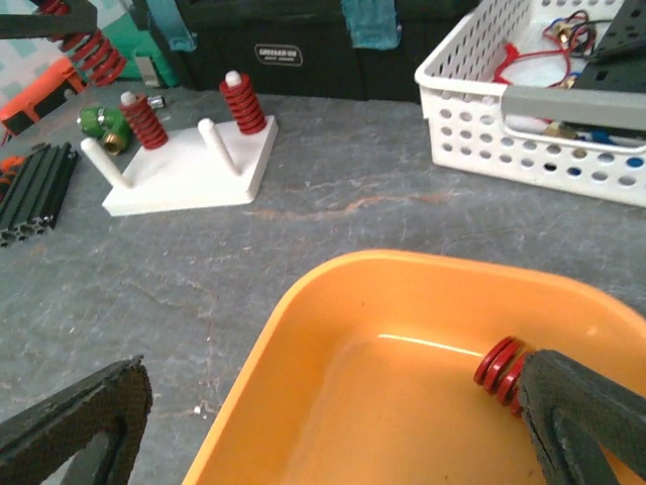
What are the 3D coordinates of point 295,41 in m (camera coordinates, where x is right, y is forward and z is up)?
(-0.025, 0.387, 0.197)

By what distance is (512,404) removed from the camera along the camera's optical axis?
183 mm

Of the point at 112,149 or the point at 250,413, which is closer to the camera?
the point at 250,413

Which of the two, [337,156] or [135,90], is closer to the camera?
[337,156]

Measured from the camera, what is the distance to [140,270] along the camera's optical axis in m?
0.325

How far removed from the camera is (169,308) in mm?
291

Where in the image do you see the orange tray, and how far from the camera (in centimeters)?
(333, 303), 20.8 centimeters

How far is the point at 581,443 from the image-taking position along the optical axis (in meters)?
0.078

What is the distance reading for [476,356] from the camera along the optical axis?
0.691 feet

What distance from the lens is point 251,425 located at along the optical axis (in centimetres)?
17.2

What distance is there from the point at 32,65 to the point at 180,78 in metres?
0.298

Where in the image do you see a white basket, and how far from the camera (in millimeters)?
(535,101), 220 millimeters

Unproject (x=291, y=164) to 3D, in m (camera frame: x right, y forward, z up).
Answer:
(-0.027, 0.370, 0.072)

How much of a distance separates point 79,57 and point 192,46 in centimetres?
22.9

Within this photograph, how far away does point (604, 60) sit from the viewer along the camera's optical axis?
313 millimetres

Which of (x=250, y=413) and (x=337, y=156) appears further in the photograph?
(x=337, y=156)

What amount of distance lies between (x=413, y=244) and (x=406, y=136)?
125mm

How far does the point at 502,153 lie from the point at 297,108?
0.238 m

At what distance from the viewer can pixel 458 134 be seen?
281 millimetres
